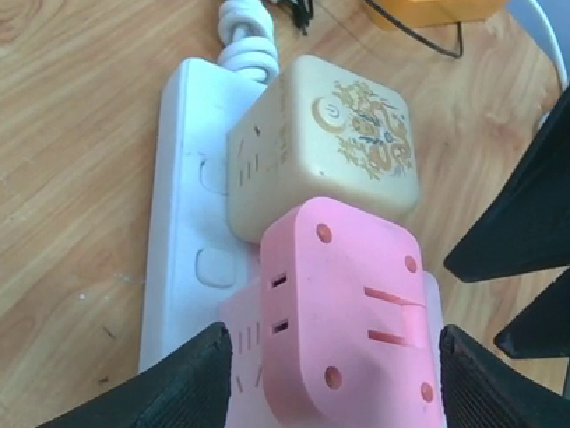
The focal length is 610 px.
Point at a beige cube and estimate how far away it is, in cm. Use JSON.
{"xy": [322, 141], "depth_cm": 21.1}
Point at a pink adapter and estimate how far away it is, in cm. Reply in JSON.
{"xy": [334, 316], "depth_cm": 15.7}
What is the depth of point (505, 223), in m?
0.190
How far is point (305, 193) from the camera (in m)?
0.212
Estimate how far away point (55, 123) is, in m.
0.252
